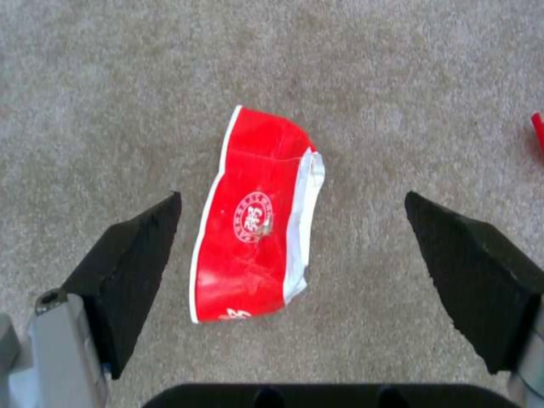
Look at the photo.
**Would you mind estimating how wide the crushed red paper cup seen at (252, 245) is?
[A] 62 millimetres [B] 100 millimetres [C] 38 millimetres [D] 162 millimetres**
B

